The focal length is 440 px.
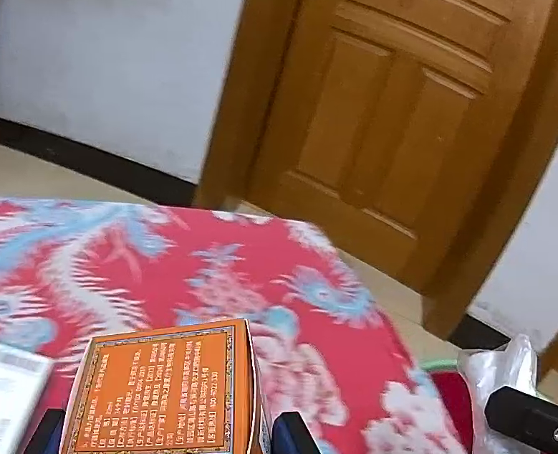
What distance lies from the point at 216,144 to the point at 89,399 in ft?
4.378

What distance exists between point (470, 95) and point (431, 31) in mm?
236

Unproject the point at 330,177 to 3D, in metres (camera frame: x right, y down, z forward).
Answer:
(0.191, -0.181, 1.607)

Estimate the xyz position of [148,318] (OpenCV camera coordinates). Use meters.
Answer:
(-0.091, 0.064, 0.296)

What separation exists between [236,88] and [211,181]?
323 millimetres

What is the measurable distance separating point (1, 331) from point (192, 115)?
123.7 centimetres

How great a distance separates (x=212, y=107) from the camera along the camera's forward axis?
53.82 inches

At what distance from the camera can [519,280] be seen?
1281mm

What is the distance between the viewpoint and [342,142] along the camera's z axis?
1.544 meters

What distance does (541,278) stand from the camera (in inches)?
49.44

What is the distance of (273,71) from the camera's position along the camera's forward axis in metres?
1.445

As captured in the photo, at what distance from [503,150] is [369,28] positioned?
1.895 ft

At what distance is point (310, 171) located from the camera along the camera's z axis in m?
1.621

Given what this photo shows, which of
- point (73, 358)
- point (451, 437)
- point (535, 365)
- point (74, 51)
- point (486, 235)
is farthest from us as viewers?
point (74, 51)

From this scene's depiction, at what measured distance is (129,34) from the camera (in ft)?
4.340

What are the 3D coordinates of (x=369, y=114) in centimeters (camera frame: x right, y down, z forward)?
(32.0, -38.9, 147.8)

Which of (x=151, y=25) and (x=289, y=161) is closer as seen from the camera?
(x=151, y=25)

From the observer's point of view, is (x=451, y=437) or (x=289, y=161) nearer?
(x=451, y=437)

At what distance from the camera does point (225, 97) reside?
1316 mm

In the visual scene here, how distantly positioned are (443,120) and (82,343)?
139.9cm

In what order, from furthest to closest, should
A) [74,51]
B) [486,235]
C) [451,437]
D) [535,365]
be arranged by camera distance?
1. [74,51]
2. [486,235]
3. [451,437]
4. [535,365]

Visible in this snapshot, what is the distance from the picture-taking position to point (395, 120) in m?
1.454

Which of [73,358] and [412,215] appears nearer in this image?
[73,358]
